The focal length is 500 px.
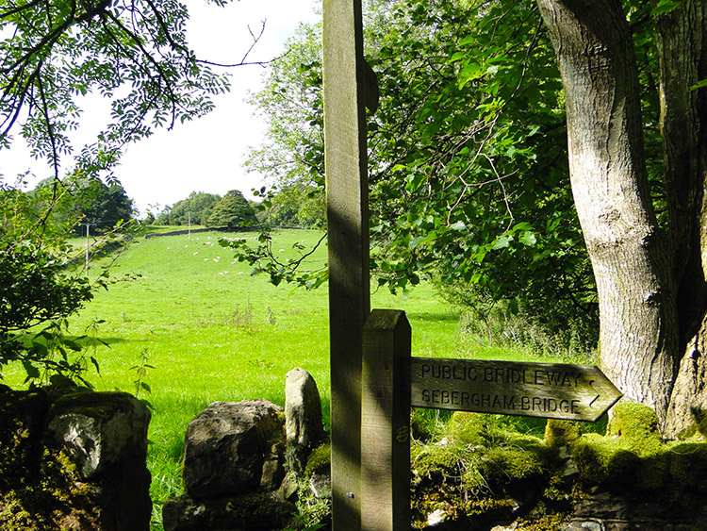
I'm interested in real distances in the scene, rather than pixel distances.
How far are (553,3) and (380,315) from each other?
93.6 inches

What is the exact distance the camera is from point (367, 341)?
2027mm

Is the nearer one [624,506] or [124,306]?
[624,506]

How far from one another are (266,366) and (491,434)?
862 centimetres

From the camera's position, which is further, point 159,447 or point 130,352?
point 130,352

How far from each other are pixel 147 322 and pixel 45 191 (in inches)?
682

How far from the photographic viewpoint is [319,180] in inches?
202

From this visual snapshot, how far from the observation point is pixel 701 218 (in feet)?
10.1

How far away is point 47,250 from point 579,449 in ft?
13.3

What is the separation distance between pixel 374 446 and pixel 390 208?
3.95 metres

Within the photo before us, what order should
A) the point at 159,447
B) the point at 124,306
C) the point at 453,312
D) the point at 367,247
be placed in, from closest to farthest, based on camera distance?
1. the point at 367,247
2. the point at 159,447
3. the point at 453,312
4. the point at 124,306

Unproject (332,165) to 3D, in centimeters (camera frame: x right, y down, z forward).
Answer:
(-9, -43, 215)

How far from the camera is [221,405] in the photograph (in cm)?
326

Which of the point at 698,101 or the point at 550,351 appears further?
the point at 550,351

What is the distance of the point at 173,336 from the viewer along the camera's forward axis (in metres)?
17.0

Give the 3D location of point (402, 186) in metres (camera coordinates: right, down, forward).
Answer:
(0.53, -0.87, 5.47)

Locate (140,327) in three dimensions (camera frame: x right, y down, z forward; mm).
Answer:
(-8218, 2405, 19266)

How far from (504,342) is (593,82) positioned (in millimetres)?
9893

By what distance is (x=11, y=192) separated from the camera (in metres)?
4.44

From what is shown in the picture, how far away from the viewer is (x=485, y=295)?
34.3 feet

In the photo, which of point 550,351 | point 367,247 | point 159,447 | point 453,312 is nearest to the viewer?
point 367,247

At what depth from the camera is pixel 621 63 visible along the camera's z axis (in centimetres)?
308

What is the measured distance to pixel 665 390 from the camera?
3.09m
